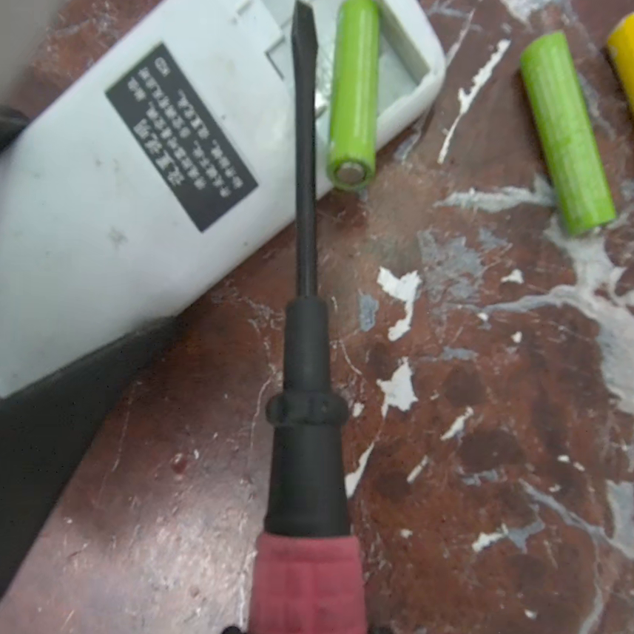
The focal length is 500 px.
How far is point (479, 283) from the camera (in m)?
0.126
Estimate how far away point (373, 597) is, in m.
0.129
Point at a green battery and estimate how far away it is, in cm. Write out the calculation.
Pixel: (547, 66)
Edge pixels: (539, 39), (592, 228)
Size in the image = sqrt((592 - 539)**2 + (228 - 39)**2) = 196 px
Actual size ~ 4.3 cm
Depth = focal length * actual size / size in the image = 500 * 4.3 / 196 = 11.0 cm
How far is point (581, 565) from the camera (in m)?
0.122
